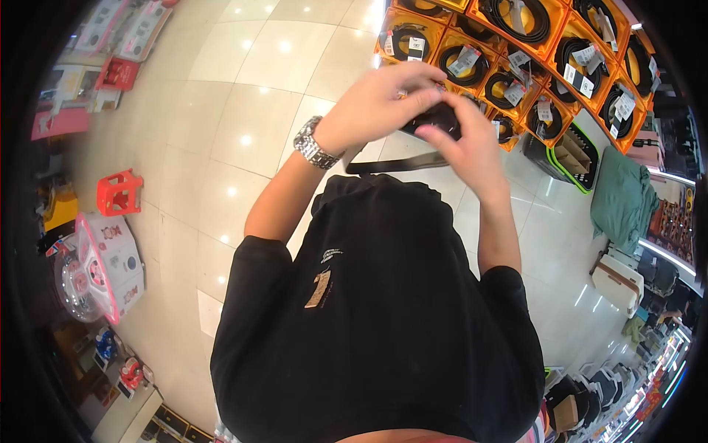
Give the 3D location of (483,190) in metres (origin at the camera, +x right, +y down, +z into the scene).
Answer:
(0.145, -0.049, 0.244)

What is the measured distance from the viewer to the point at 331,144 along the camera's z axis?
8.22 inches

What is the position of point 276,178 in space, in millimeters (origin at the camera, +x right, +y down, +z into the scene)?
(-105, -64, 260)

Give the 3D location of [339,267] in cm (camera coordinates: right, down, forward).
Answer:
(-2.7, 4.3, 26.2)

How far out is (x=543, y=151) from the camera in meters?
1.087

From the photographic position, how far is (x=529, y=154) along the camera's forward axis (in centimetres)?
122.6

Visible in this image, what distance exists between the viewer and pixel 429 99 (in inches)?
7.56

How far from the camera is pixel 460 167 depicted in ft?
0.748

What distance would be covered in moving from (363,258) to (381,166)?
40.3 cm

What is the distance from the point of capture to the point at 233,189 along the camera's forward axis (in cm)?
153.8

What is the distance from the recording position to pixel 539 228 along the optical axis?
150.0 cm

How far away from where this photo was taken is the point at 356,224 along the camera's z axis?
33.3cm

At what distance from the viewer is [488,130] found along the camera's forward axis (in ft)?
0.643
